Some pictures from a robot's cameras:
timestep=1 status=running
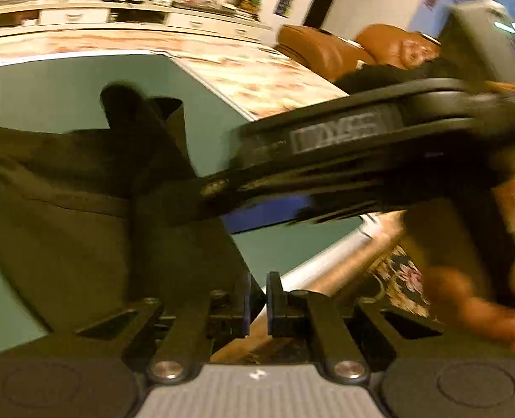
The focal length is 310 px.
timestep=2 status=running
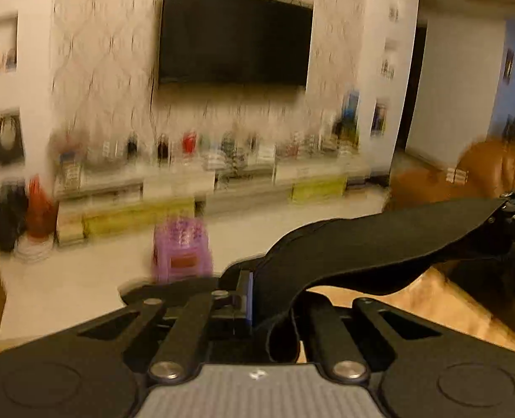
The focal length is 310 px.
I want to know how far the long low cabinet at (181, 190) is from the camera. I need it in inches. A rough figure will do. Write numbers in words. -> seventy-five inches
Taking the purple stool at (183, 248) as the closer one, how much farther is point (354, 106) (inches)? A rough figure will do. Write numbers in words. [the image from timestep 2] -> forty-eight inches
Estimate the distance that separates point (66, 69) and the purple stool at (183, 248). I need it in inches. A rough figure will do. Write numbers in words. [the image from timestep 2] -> fifty-three inches
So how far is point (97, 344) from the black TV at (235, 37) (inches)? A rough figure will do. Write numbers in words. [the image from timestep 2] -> eighty-three inches
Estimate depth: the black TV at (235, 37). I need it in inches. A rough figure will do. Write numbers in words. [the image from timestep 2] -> seventy-one inches
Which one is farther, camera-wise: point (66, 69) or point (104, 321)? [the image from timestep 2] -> point (66, 69)
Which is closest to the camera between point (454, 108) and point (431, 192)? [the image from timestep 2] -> point (431, 192)
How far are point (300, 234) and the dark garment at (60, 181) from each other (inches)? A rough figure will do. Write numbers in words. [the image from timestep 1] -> nine inches
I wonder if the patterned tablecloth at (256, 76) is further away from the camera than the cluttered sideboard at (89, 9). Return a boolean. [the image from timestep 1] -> false
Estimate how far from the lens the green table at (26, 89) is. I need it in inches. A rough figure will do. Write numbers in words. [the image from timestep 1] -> thirteen inches
